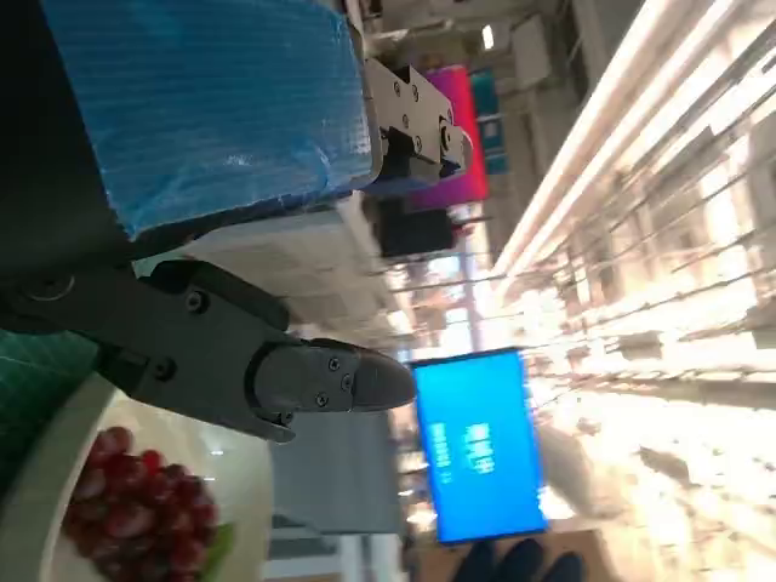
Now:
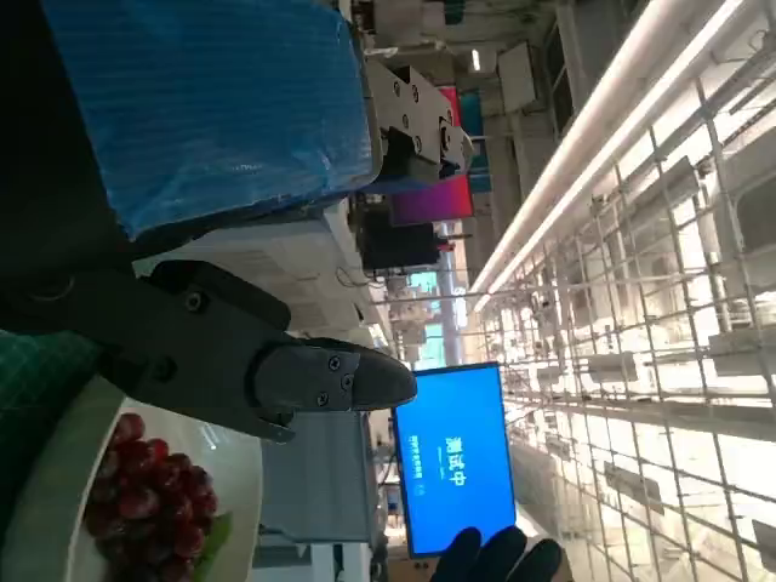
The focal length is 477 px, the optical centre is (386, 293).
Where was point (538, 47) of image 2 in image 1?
[552, 20]
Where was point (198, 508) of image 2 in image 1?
[197, 520]
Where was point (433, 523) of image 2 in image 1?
[462, 511]
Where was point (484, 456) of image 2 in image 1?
[509, 443]
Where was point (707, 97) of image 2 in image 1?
[735, 58]
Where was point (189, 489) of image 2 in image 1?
[186, 501]
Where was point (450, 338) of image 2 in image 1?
[474, 323]
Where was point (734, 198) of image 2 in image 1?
[766, 162]
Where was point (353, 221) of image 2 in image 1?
[368, 210]
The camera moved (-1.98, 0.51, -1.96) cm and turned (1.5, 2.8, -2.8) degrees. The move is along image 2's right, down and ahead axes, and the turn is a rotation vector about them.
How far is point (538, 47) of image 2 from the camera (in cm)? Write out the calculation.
Same point in image 1: (552, 20)
Lens distortion: small
Without the rotation = (552, 20) rotated by (-1.5, -2.8, 2.8) degrees = (537, 48)
Parallax in x = 537 - 538 = -1 px, too small to triangulate
Depth ~ 500.5 cm
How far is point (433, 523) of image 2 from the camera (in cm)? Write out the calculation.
Same point in image 1: (462, 511)
Lens distortion: small
Without the rotation = (462, 511) rotated by (-1.5, -2.8, 2.8) degrees = (428, 528)
Parallax in x = 428 - 433 = -5 px, too small to triangulate
Depth ~ 140.3 cm
